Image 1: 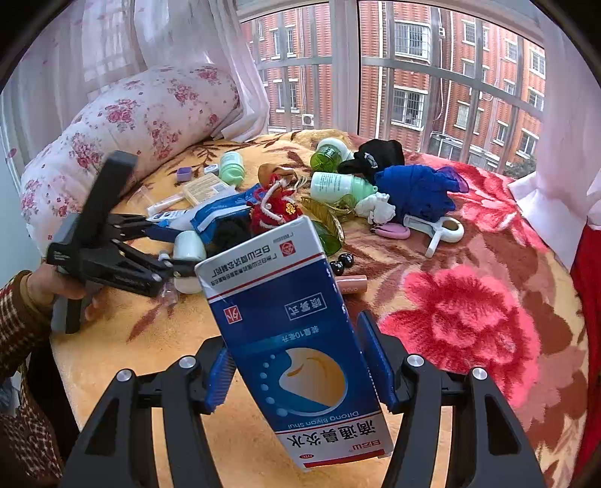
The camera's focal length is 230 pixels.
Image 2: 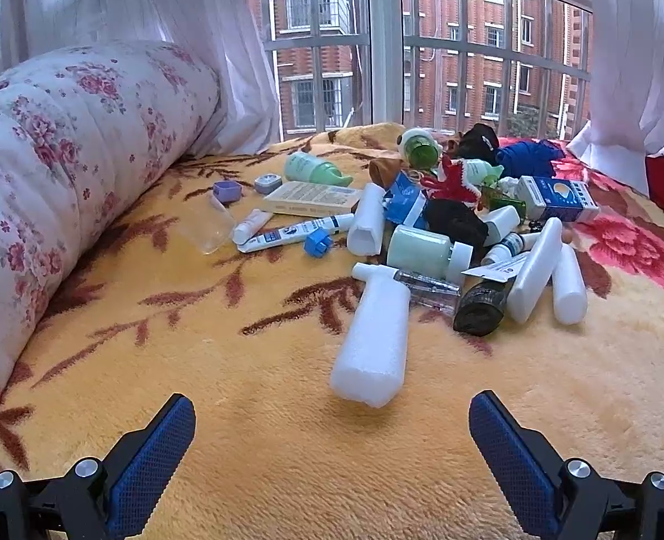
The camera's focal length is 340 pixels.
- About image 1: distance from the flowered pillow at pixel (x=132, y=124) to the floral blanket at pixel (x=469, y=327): 66.1 cm
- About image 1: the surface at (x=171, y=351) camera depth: 17.9 cm
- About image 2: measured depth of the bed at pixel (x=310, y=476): 13.2 cm
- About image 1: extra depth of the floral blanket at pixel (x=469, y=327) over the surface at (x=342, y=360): 10.1 cm
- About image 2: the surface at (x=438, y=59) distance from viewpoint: 64.5 cm
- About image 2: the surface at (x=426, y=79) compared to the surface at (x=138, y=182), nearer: The surface at (x=138, y=182)
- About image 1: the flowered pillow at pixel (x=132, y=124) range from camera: 32.7 cm
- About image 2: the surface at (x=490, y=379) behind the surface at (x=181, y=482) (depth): 4.7 cm
